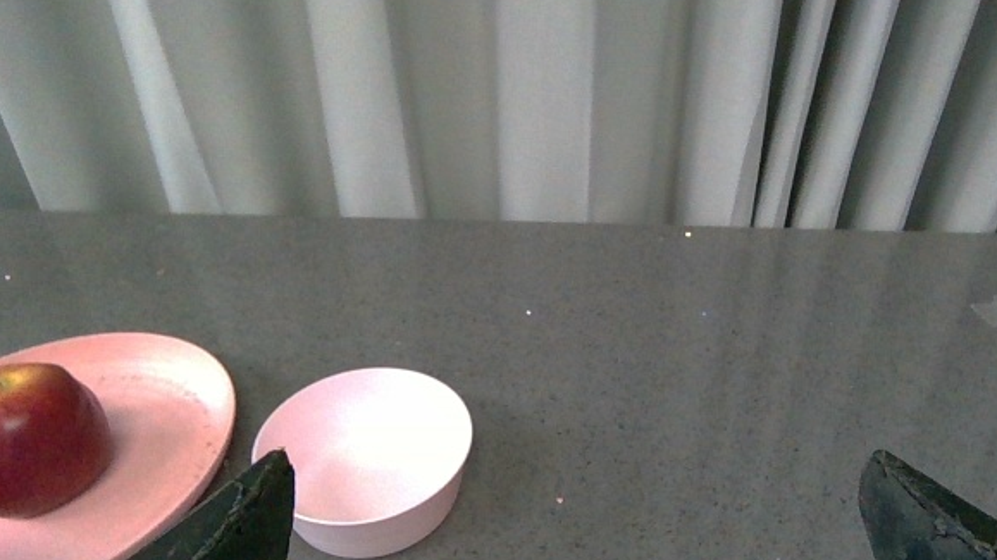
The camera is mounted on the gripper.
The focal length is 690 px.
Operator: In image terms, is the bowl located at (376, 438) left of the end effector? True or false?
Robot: true
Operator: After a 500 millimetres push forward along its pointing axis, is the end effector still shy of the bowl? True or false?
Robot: false
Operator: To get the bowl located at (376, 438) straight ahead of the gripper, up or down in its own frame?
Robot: down
